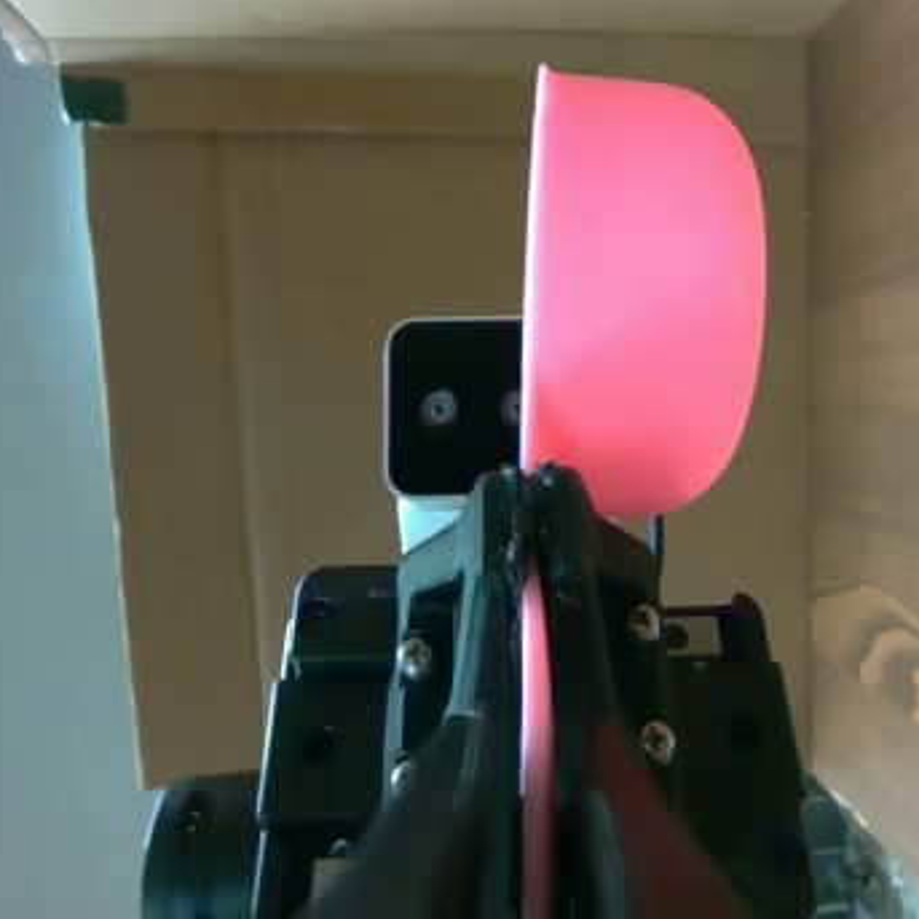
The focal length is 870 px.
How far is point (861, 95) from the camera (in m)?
0.800
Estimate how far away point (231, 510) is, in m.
0.967
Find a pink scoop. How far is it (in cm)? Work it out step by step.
Position in the image: (641, 204)
Opposite edges: (525, 291), (761, 300)
Span in the image = √((761 − 525)² + (300 − 291)²) = 236 px
Real span ≈ 3.6 cm
Depth = focal length × real span / span in the image = 870 × 3.6 / 236 = 13.3 cm
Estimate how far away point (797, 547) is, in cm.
94.4
